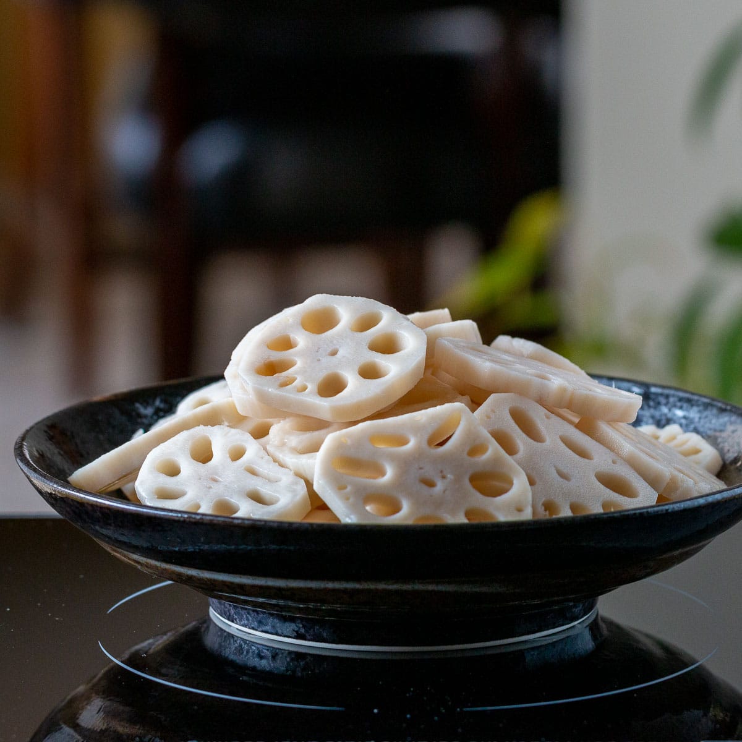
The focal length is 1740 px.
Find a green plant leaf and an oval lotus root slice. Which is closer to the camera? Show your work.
Green plant leaf: at (509, 260), depth ≈ 112.2 cm
Oval lotus root slice: at (420, 471), depth ≈ 51.4 cm
Compare the depths: 51.4 < 112.2
Closer to the camera: oval lotus root slice
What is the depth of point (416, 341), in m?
0.551
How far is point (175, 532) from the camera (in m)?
0.506
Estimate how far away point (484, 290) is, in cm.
109.1
